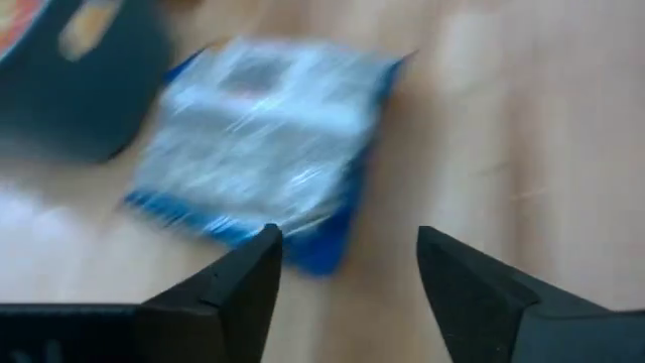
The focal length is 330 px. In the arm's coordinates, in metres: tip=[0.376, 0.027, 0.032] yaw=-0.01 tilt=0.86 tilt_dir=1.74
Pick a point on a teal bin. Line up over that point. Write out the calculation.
Teal bin: pixel (75, 102)
Where the gripper would land: (366, 271)
Error right in the picture ≈ -0.137 m
Error up in the picture ≈ 0.079 m
Picture right, in the arm's axes = (cos(yaw), sin(yaw)) = (cos(-0.01), sin(-0.01)) = (1.000, -0.010)
Picture up, in the arm's axes = (-sin(yaw), cos(yaw)) = (0.010, 1.000)
Move = error right * picture right + error up * picture up = -0.137 * (1.000, -0.010) + 0.079 * (0.010, 1.000) = (-0.136, 0.080) m
Goal = tip + move = (0.376, 0.027) + (-0.136, 0.080) = (0.240, 0.107) m
Distance to move = sqrt((-0.136)^2 + 0.080^2) = 0.158 m
Lined up already (within 0.02 m)? 0.158 >= 0.02, so no
